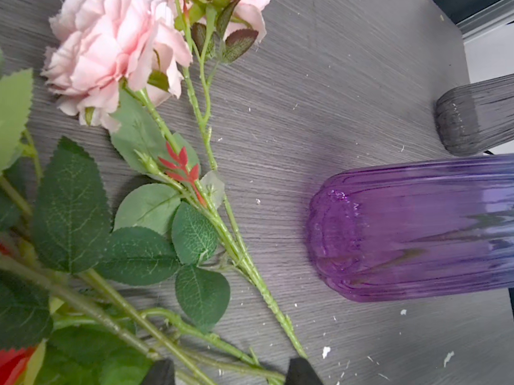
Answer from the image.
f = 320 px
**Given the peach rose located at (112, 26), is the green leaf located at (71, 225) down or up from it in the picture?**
Down

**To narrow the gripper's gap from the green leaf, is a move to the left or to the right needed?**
Left

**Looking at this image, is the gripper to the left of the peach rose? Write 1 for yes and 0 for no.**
0

